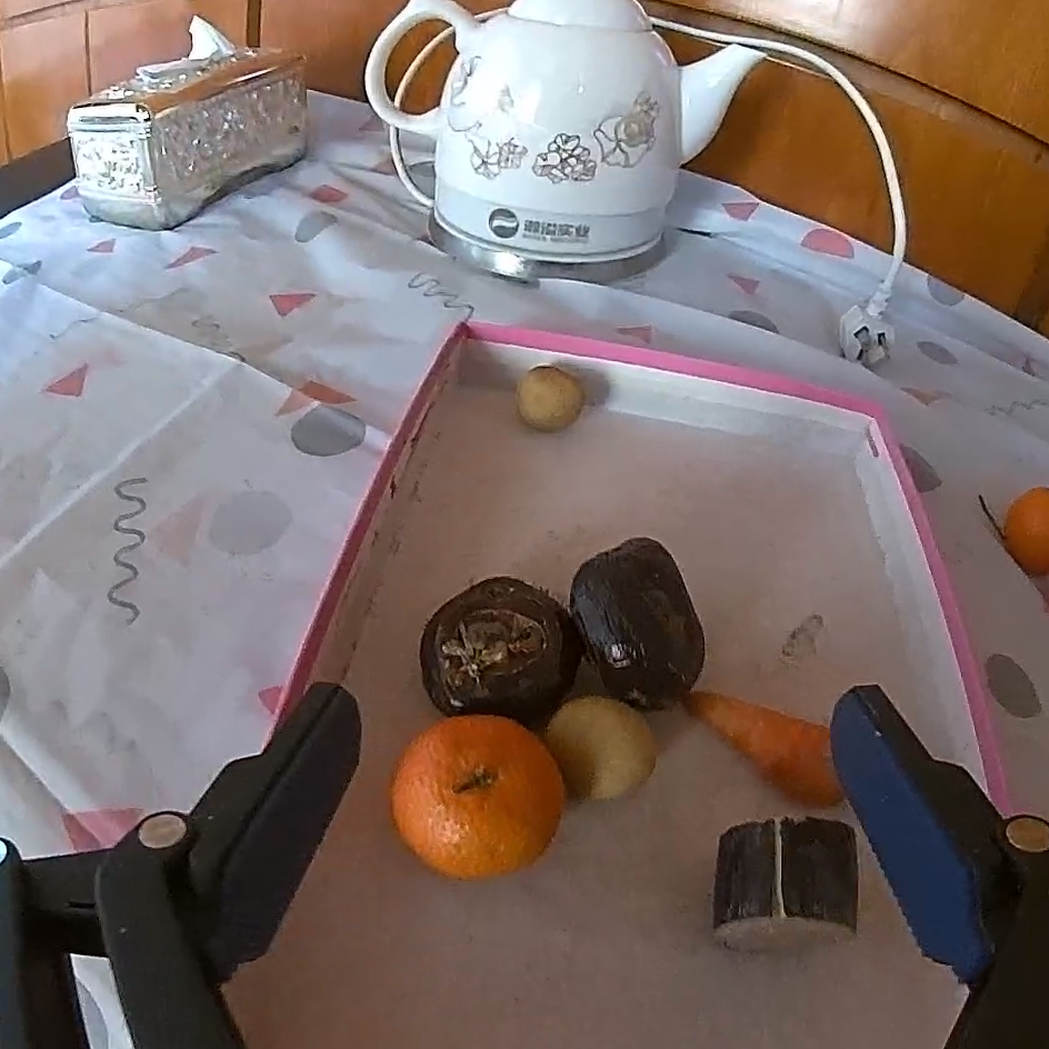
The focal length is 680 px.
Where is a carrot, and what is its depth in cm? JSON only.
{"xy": [767, 748], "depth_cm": 17.2}
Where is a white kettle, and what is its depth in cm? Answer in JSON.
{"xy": [556, 115], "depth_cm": 31.1}
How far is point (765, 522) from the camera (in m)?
0.253
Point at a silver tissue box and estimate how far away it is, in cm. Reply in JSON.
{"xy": [189, 137], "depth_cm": 35.4}
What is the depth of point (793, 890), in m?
0.124
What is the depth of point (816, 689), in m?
0.202
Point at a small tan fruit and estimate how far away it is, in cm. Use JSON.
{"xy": [547, 396], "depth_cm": 25.8}
